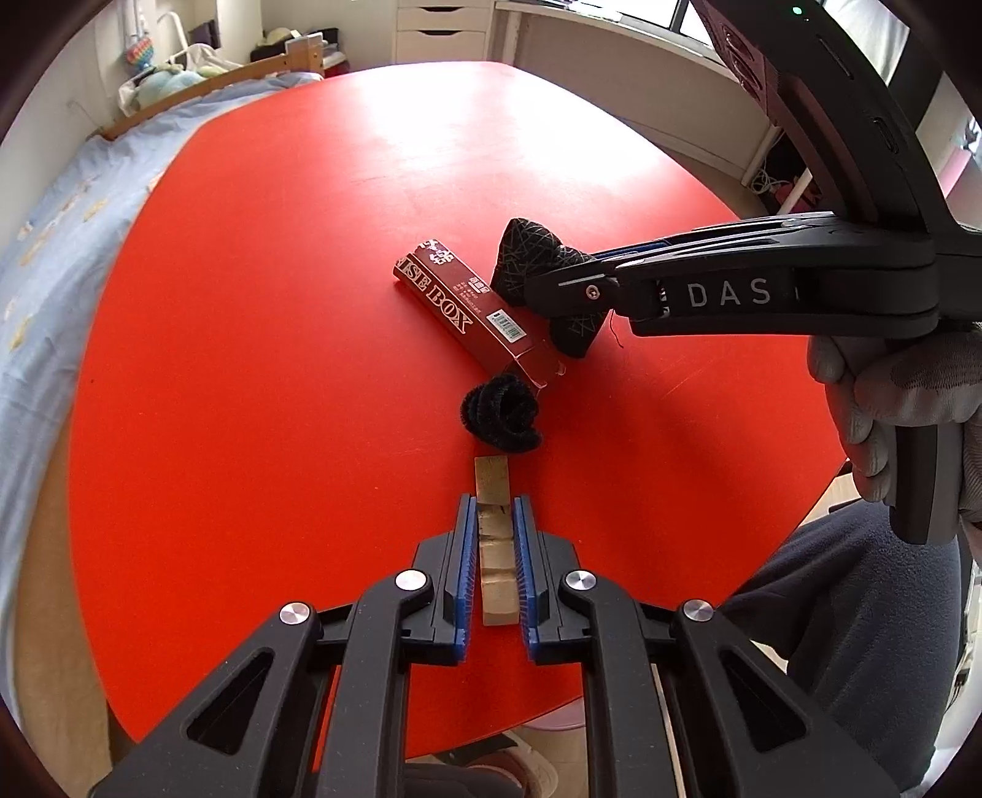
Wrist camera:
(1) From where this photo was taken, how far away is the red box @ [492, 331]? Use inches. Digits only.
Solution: 5.7
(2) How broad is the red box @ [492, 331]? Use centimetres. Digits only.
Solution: 2.5
